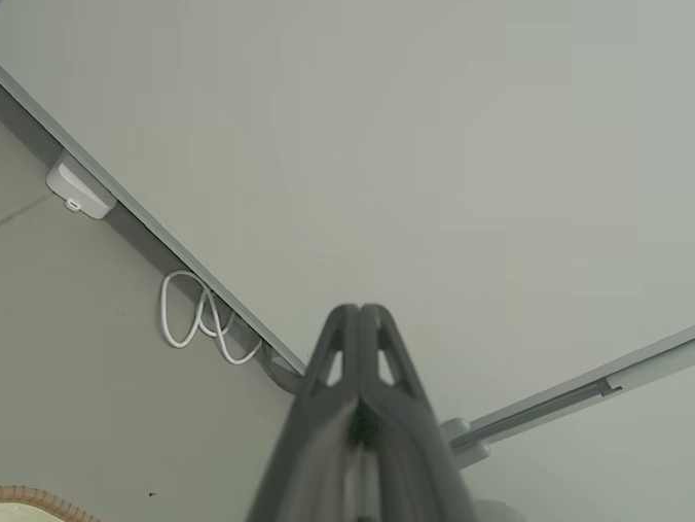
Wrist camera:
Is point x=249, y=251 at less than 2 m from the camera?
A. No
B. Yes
B
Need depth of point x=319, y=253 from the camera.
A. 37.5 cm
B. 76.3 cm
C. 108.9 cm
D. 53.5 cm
B
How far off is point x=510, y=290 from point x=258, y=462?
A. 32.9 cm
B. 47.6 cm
B
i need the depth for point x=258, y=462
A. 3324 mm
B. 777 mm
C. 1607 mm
B
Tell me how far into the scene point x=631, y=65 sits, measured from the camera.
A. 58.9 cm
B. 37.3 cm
A
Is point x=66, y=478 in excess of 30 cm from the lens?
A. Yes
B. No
A
